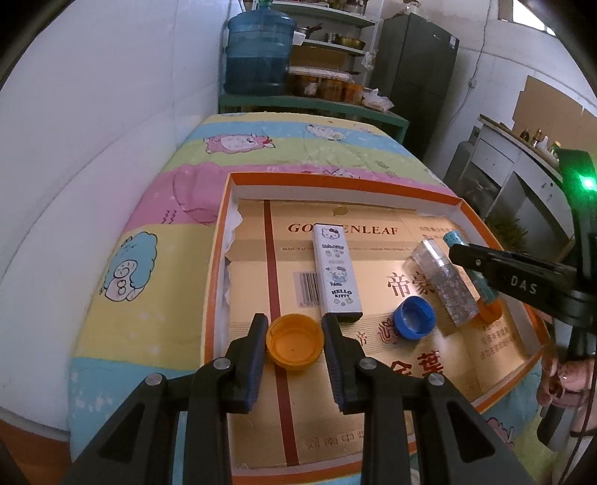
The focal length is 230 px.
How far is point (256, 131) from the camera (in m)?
0.391
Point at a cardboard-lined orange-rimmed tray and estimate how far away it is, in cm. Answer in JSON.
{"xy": [336, 177], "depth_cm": 21.5}
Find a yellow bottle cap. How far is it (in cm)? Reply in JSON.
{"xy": [295, 341], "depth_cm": 11.5}
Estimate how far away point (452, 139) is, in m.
1.522
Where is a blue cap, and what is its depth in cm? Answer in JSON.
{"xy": [414, 316], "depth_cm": 14.4}
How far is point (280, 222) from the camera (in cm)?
20.2
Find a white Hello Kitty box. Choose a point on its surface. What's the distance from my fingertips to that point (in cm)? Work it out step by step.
Where the fingertips would meet: pixel (295, 320), depth: about 13.1 cm
White Hello Kitty box: pixel (336, 272), depth: about 15.1 cm
Ahead = object depth - fingertip depth = 15.1 - 13.1 = 2.0 cm
Right of the fingertips: about 2.7 cm
Down from the fingertips: about -2.7 cm
Straight-line distance = sqrt(ahead^2 + right^2 + down^2) = sqrt(2.0^2 + 2.7^2 + (-2.7)^2) = 4.3 cm
